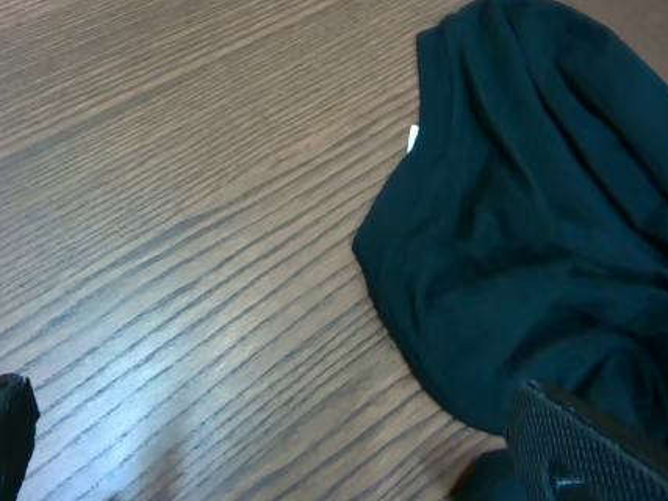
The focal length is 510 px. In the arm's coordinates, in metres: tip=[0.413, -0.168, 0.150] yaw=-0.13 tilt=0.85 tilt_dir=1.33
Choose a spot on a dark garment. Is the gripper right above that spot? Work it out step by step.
Dark garment: pixel (565, 240)
Going straight down, the gripper lands at: (229, 423)
Offset right in the picture: about 0.177 m
Offset up in the picture: about 0.094 m
Picture right, in the arm's axes = (cos(yaw), sin(yaw)) = (cos(-0.13), sin(-0.13)) = (0.992, -0.130)
Picture up, in the arm's axes = (-sin(yaw), cos(yaw)) = (0.130, 0.992)
Move = offset right * picture right + offset up * picture up = 0.177 * (0.992, -0.130) + 0.094 * (0.130, 0.992) = (0.188, 0.070) m
Target = tip + move = (0.413, -0.168) + (0.188, 0.070) = (0.601, -0.098) m
Length of the move = sqrt(0.188^2 + 0.070^2) = 0.201 m
Lined up (within 0.02 m)? 0.201 >= 0.02, so no
